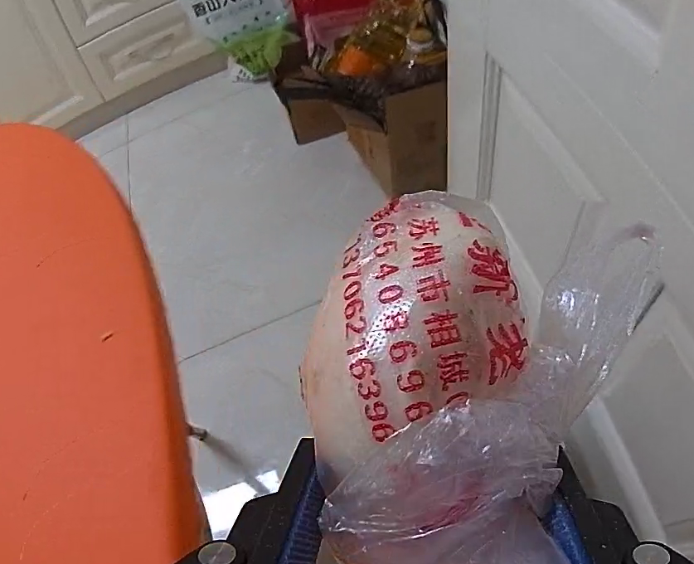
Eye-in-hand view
Seen from the camera, the rice bag at (230, 3) lies at a depth of 4 ft.
distance from the point at (241, 233) to the rice bag at (230, 3) is roughly 2 ft
Depth-wise, of the point at (253, 251) and the point at (579, 104), the nearer is the point at (579, 104).
In camera coordinates, the point at (241, 233) has a depth of 4 ft.
